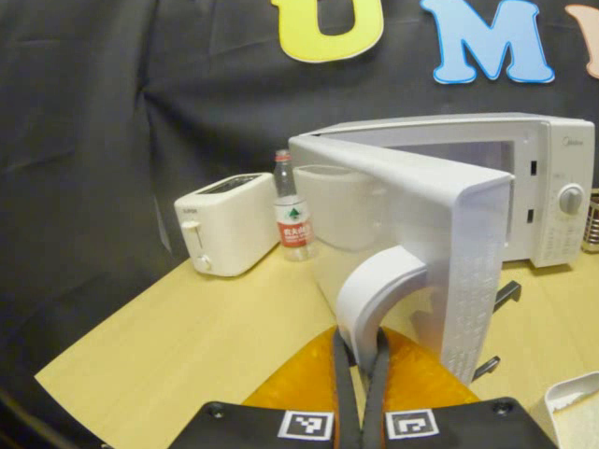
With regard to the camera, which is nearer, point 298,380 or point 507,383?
point 298,380

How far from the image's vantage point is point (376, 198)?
0.490 ft

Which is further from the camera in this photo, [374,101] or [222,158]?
[222,158]

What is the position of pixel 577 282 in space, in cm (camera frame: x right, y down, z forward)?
(41.9, 12.2, 30.5)

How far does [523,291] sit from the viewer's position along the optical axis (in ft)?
1.118

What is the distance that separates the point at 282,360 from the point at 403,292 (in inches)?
11.42

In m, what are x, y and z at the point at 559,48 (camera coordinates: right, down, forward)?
(0.704, -0.557, 0.447)

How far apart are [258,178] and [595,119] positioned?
0.962m

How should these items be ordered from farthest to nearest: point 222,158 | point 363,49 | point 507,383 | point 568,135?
point 222,158 → point 363,49 → point 568,135 → point 507,383

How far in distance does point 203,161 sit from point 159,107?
0.272 metres

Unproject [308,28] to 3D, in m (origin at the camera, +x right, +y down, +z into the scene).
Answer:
(-0.004, -0.609, 0.661)

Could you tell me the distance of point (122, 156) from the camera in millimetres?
800

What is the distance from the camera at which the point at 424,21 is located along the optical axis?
0.570m

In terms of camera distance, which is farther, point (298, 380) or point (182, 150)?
point (182, 150)

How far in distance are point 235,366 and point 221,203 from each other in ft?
1.021

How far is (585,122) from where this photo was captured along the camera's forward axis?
0.236m

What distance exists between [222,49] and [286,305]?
812mm

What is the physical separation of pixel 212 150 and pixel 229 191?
376 mm

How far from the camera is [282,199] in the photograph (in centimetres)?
57.6

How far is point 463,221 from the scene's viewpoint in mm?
94

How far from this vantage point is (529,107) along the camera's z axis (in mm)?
561

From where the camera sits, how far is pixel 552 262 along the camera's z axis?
0.348 m

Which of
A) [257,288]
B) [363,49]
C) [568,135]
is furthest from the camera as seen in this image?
[363,49]
